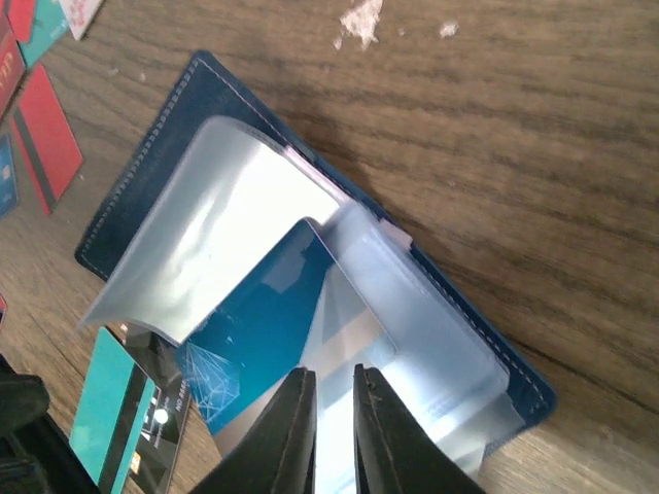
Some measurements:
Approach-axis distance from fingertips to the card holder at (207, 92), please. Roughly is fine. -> about 7 cm
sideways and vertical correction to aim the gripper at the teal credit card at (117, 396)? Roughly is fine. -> left by 11 cm, then down by 9 cm
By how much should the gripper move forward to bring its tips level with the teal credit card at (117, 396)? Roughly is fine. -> about 9 cm
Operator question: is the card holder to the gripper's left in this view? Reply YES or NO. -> YES
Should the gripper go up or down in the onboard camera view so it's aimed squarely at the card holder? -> up
